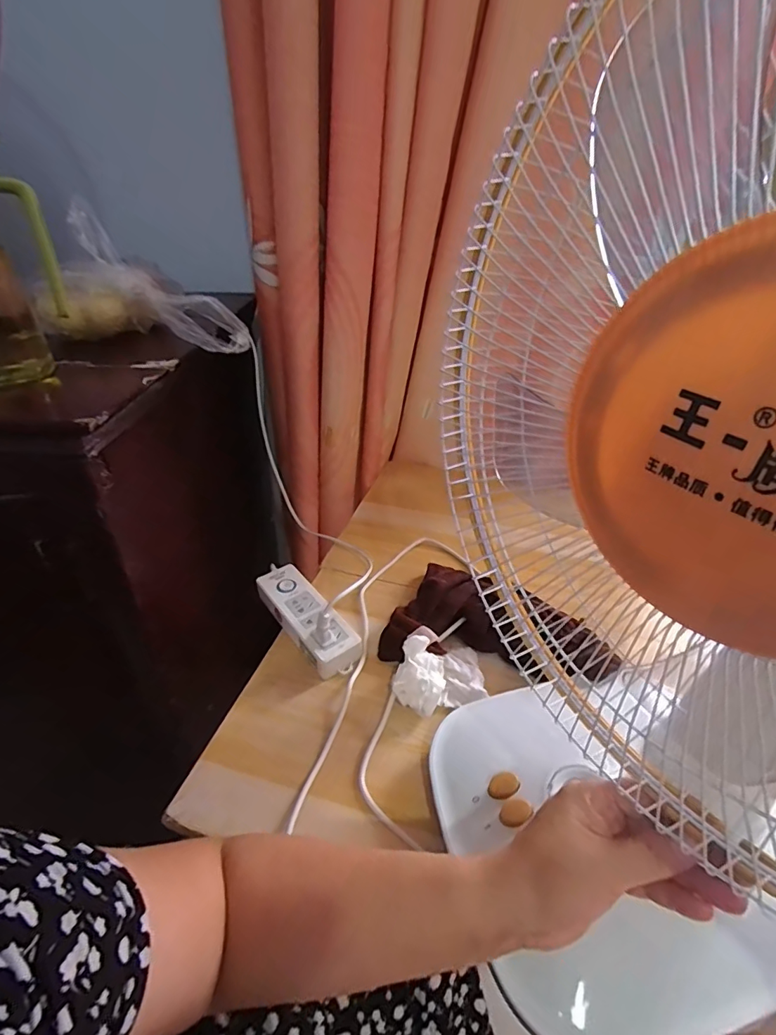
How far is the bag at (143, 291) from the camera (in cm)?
51.0
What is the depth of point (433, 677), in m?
0.481
